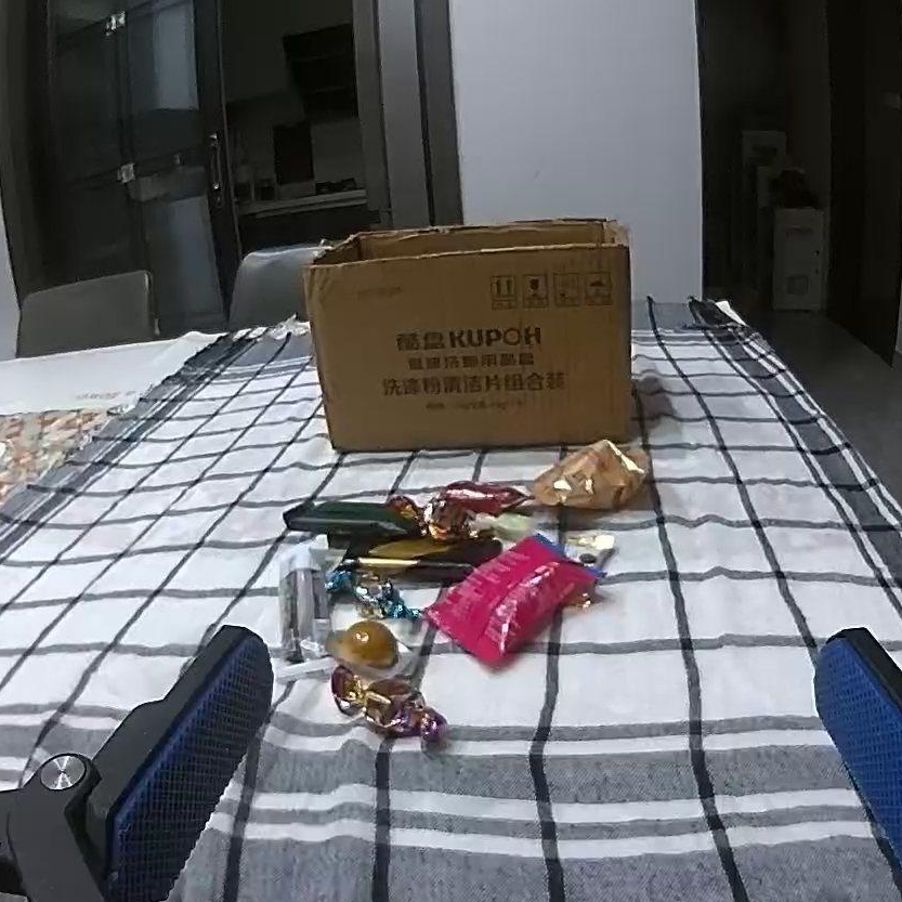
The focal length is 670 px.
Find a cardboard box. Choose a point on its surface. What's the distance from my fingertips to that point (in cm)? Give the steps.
Where the fingertips would meet: at (549, 617), depth ≈ 12.9 cm
Cardboard box: at (475, 349), depth ≈ 46.6 cm
Ahead = object depth - fingertip depth = 46.6 - 12.9 = 33.7 cm
Right of the fingertips ≈ -4.9 cm
Down from the fingertips ≈ -9.5 cm
Straight-line distance = √(ahead² + right² + down²) = √(33.7² + (-4.9)² + (-9.5)²) = 35.4 cm
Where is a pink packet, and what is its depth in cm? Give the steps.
Location: (513, 598)
Opposite edges: (482, 563), (541, 632)
Span in the image = √((541 - 482)² + (632 - 563)²) = 91 px
Real span ≈ 4.4 cm
Distance = focal length · real span / span in the image = 670 · 4.4 / 91 = 32.4 cm
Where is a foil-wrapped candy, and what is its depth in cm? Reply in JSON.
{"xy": [389, 706], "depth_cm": 25.0}
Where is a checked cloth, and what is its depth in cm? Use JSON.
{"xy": [643, 825], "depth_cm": 20.9}
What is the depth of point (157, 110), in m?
1.561
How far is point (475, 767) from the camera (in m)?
0.236
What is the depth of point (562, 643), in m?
0.304
